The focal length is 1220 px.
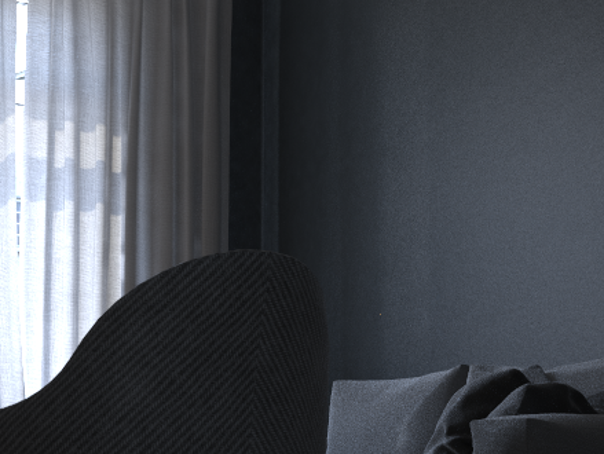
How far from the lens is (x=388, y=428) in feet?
12.1

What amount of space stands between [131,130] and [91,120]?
0.18m

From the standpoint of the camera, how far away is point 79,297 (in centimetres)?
518

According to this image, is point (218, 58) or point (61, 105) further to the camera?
point (218, 58)

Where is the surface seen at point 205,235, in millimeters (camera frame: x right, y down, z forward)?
(-430, 41, 5463)

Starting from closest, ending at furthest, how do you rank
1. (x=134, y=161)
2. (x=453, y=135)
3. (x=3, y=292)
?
(x=453, y=135) → (x=3, y=292) → (x=134, y=161)

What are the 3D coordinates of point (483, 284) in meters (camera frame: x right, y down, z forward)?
(0.59, 0.19, 4.01)

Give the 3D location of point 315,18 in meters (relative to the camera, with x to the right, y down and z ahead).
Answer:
(0.06, -0.90, 5.44)

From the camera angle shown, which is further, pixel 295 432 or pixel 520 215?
pixel 520 215

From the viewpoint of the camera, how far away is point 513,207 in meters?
3.89

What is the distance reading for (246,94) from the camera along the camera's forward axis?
19.4ft

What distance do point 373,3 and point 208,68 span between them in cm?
99

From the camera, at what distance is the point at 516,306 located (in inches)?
151

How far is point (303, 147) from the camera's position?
5450mm

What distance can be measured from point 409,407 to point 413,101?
1.37 m

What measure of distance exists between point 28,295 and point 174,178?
84cm

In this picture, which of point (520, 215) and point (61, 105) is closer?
point (520, 215)

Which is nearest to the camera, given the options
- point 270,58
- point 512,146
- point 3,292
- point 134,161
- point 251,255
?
point 251,255

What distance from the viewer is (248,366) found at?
5.82 ft

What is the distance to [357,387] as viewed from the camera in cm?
409

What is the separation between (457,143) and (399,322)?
2.31ft

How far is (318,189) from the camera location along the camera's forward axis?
5.27m

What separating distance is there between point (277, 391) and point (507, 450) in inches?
23.9
